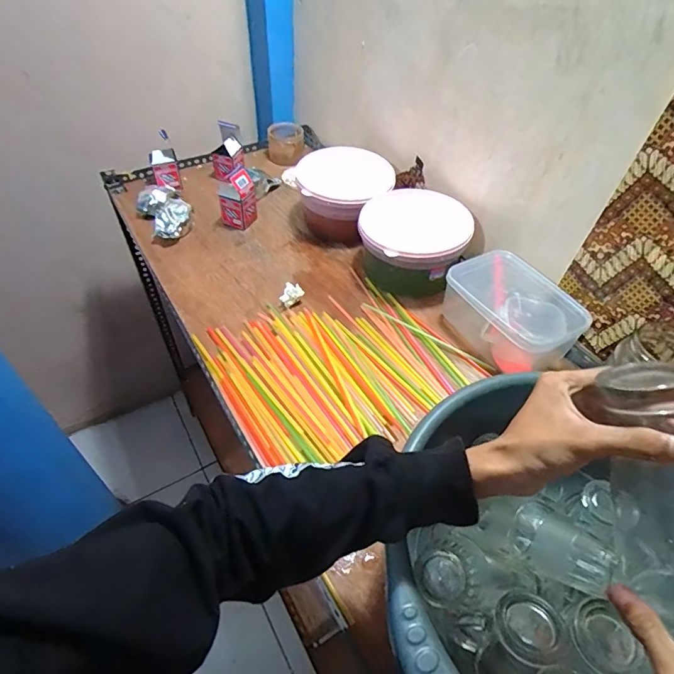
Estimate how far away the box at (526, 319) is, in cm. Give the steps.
Endpoints: (451, 267), (562, 359)
Physical size: about 22.8 cm
Apparent size = sqrt((562 - 451)^2 + (359 - 267)^2) = 144 px
Focal length: about 450 px
Depth = focal length * physical size / apparent size = 450 * 22.8 / 144 = 71.2 cm
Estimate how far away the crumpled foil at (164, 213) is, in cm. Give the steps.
Endpoints: (137, 212), (193, 212)
Physical size: about 11.5 cm
Apparent size = 193 - 137 = 56 px
Depth = focal length * physical size / apparent size = 450 * 11.5 / 56 = 92.4 cm
